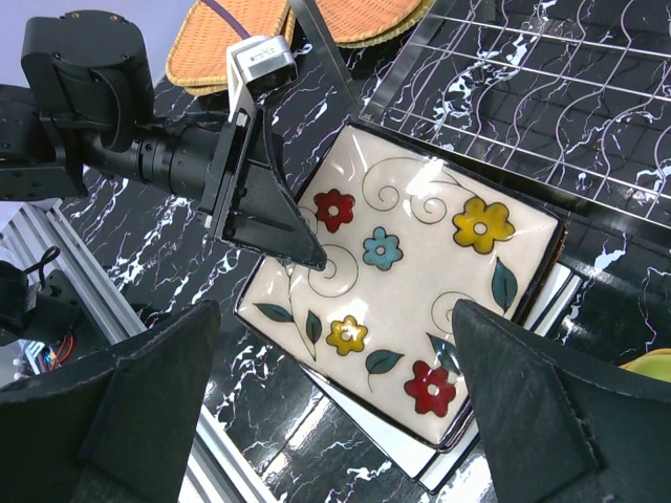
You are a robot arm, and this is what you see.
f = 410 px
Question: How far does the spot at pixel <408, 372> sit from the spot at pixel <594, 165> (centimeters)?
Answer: 26.0 cm

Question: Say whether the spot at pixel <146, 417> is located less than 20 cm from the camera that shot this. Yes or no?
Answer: Yes

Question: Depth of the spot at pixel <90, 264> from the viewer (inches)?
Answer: 24.0 in

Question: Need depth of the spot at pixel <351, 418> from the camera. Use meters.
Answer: 0.358 m

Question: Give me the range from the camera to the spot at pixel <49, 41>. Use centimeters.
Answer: 23.7 cm

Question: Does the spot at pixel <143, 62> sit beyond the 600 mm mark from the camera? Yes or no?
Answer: No

